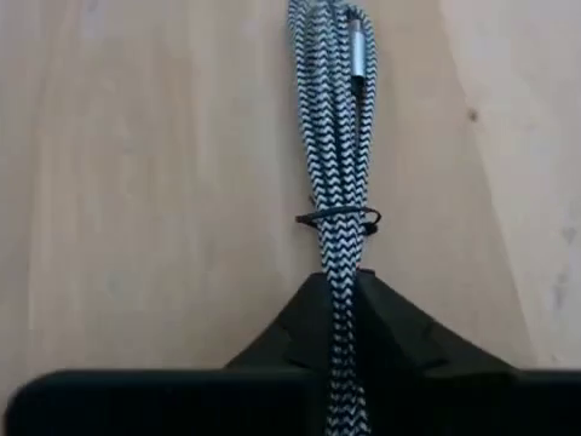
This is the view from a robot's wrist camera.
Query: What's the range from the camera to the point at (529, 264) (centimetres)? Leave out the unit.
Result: 11.2
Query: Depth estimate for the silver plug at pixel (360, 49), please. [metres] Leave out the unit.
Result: 0.115
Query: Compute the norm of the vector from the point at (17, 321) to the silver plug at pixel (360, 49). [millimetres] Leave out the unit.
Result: 118
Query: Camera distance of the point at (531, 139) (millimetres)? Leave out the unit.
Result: 123
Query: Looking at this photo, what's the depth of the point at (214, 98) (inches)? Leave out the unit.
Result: 4.5
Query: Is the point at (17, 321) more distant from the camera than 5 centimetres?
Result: yes
